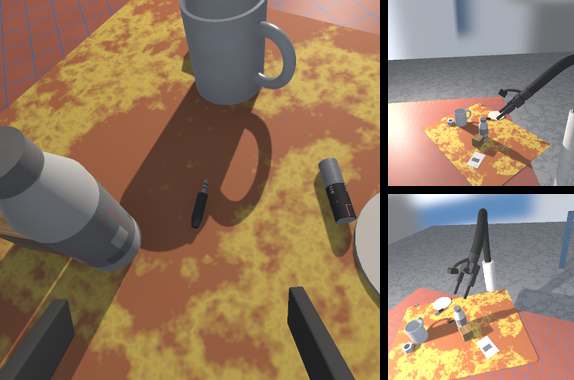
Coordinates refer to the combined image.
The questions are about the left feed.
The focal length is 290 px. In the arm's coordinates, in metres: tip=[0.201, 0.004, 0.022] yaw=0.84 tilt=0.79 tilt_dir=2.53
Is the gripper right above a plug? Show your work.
Plug: at (199, 207)
Going straight down, the gripper lands at: (212, 323)
Error right in the image ≈ -0.004 m
Error up in the image ≈ 0.082 m
Image right, in the arm's axes = (cos(yaw), sin(yaw)) = (cos(0.84), sin(0.84)) = (0.667, 0.745)
Image up, in the arm's axes = (-sin(yaw), cos(yaw)) = (-0.745, 0.667)
Move = error right × image right + error up × image up = -0.004 × (0.667, 0.745) + 0.082 × (-0.745, 0.667) = (-0.064, 0.052) m
Target = tip + move = (0.201, 0.004) + (-0.064, 0.052) = (0.137, 0.056) m
Distance to move = √((-0.064)² + 0.052²) = 0.082 m
Lined up (within 0.02 m)? 0.082 ≥ 0.02, so no
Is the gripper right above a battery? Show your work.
Battery: at (336, 191)
Going straight down, the gripper lands at: (212, 323)
Error right in the image ≈ 0.098 m
Error up in the image ≈ 0.081 m
Image right, in the arm's axes = (cos(yaw), sin(yaw)) = (cos(0.84), sin(0.84)) = (0.667, 0.745)
Image up, in the arm's axes = (-sin(yaw), cos(yaw)) = (-0.745, 0.667)
Move = error right × image right + error up × image up = 0.098 × (0.667, 0.745) + 0.081 × (-0.745, 0.667) = (0.005, 0.127) m
Target = tip + move = (0.201, 0.004) + (0.005, 0.127) = (0.206, 0.131) m
Distance to move = √(0.005² + 0.127²) = 0.127 m
Lined up (within 0.02 m)? 0.127 ≥ 0.02, so no
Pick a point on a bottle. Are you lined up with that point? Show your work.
Bottle: at (50, 199)
Going straight down, the gripper lands at: (212, 323)
Error right in the image ≈ -0.063 m
Error up in the image ≈ 0.052 m
Image right, in the arm's axes = (cos(yaw), sin(yaw)) = (cos(0.84), sin(0.84)) = (0.667, 0.745)
Image up, in the arm's axes = (-sin(yaw), cos(yaw)) = (-0.745, 0.667)
Move = error right × image right + error up × image up = -0.063 × (0.667, 0.745) + 0.052 × (-0.745, 0.667) = (-0.081, -0.012) m
Target = tip + move = (0.201, 0.004) + (-0.081, -0.012) = (0.120, -0.008) m
Distance to move = √((-0.081)² + (-0.012)²) = 0.082 m
Lined up (within 0.02 m)? 0.082 ≥ 0.02, so no
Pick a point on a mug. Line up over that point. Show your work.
Mug: at (233, 48)
Going straight down, the gripper lands at: (212, 323)
Error right in the image ≈ 0.035 m
Error up in the image ≈ 0.192 m
Image right, in the arm's axes = (cos(yaw), sin(yaw)) = (cos(0.84), sin(0.84)) = (0.667, 0.745)
Image up, in the arm's axes = (-sin(yaw), cos(yaw)) = (-0.745, 0.667)
Move = error right × image right + error up × image up = 0.035 × (0.667, 0.745) + 0.192 × (-0.745, 0.667) = (-0.120, 0.154) m
Target = tip + move = (0.201, 0.004) + (-0.120, 0.154) = (0.081, 0.158) m
Distance to move = √((-0.120)² + 0.154²) = 0.195 m
Lined up already (within 0.02 m)? 0.195 ≥ 0.02, so no
